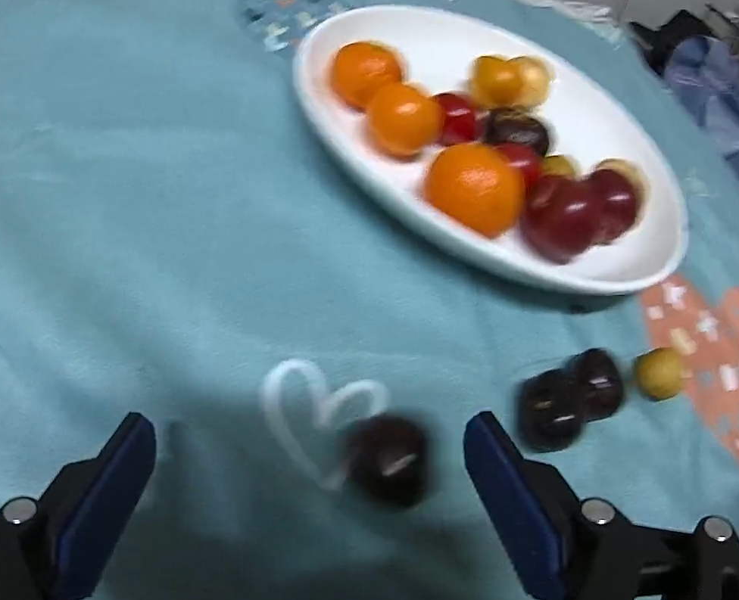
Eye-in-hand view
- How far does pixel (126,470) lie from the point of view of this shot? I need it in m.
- 0.087 m from the camera.
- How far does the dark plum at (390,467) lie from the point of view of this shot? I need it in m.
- 0.136 m from the camera.
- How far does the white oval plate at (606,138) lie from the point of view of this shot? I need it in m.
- 0.302 m from the camera.
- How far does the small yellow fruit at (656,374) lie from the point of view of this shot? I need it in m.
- 0.194 m from the camera.
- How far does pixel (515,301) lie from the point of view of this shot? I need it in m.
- 0.207 m from the camera.
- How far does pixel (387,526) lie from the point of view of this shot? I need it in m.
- 0.142 m from the camera.
